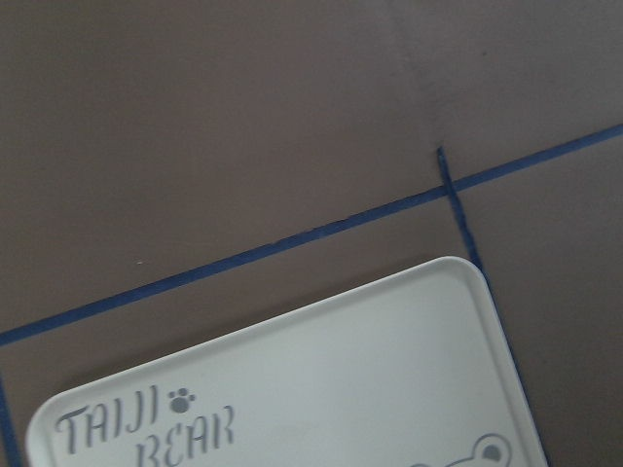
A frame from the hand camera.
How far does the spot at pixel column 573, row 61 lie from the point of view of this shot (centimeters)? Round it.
42 centimeters
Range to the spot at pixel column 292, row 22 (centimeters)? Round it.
41 centimeters
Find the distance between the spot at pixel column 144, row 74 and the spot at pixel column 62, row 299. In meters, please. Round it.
0.21 meters
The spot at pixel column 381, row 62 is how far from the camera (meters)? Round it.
0.41 meters
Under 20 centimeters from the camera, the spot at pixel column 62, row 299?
no
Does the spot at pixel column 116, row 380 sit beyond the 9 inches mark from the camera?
yes
